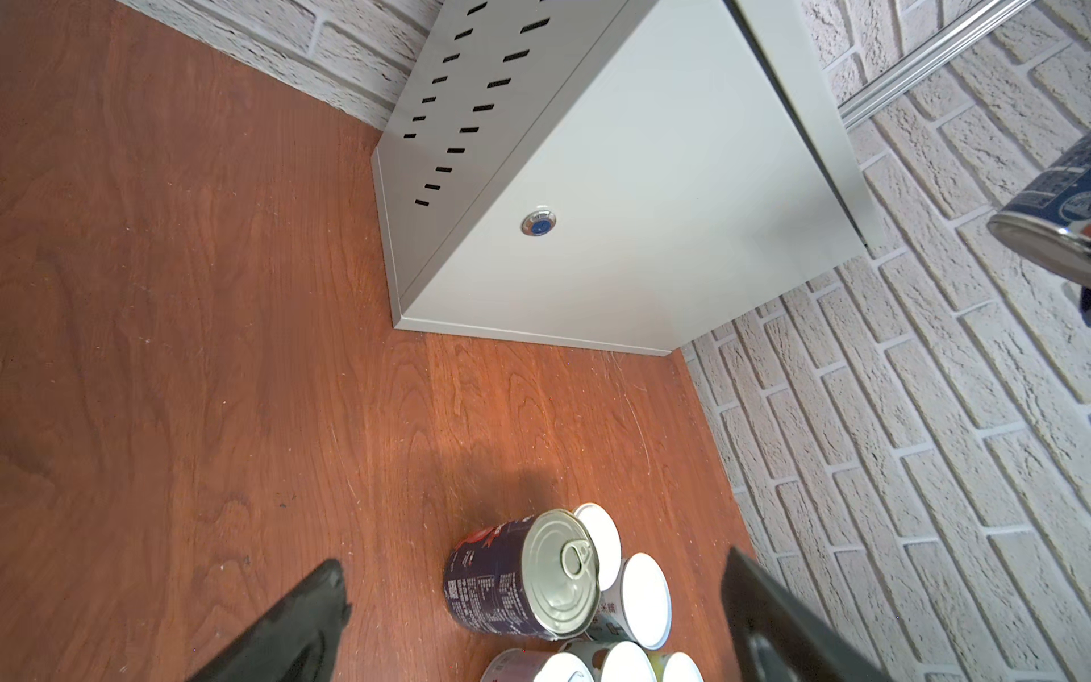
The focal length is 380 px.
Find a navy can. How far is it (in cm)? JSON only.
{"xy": [520, 576], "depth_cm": 24.6}
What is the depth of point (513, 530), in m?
0.278
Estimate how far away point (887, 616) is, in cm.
58.6
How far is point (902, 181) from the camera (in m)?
0.608
